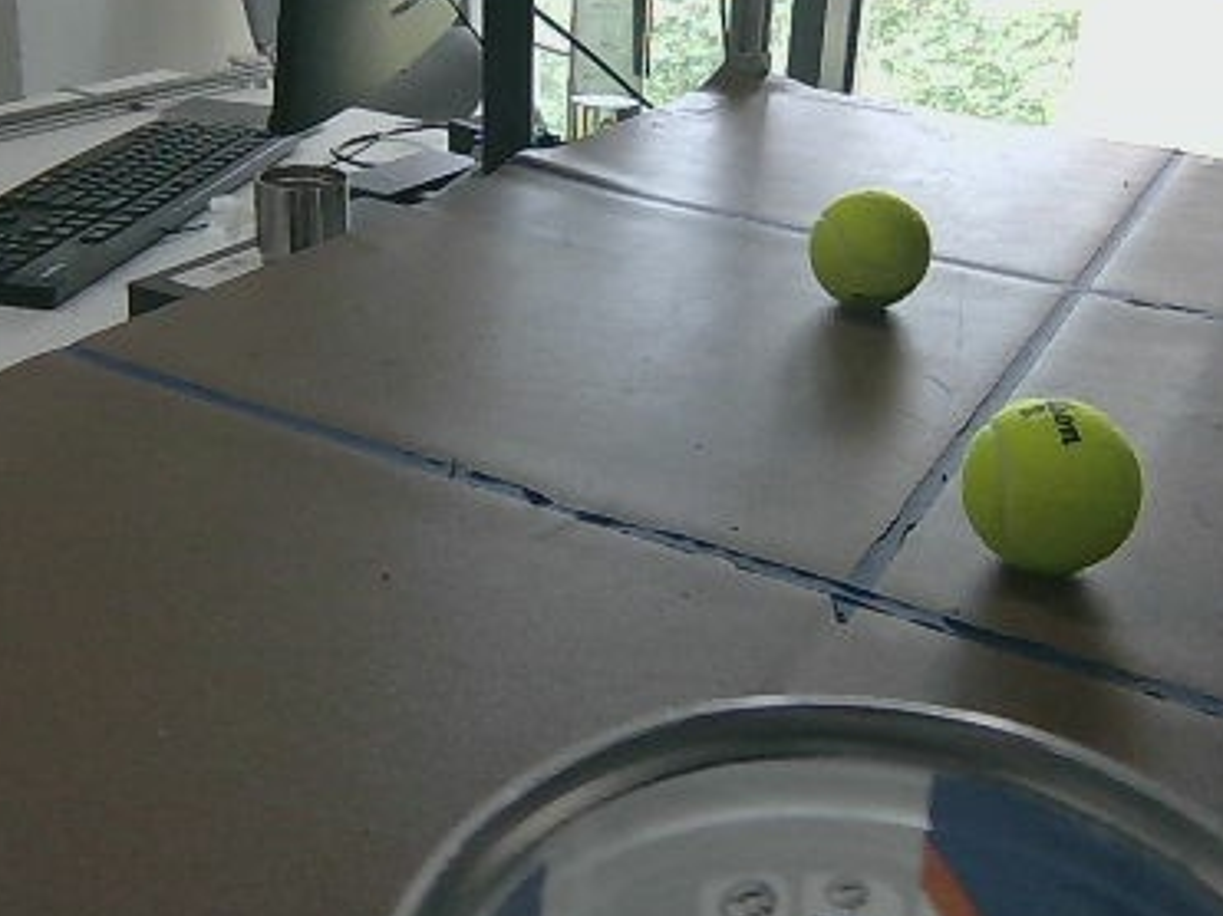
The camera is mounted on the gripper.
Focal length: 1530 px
required jaw opening for the ball at (1049, 469):
0.065 m
distance camera to the ball at (1049, 469):
0.566 m
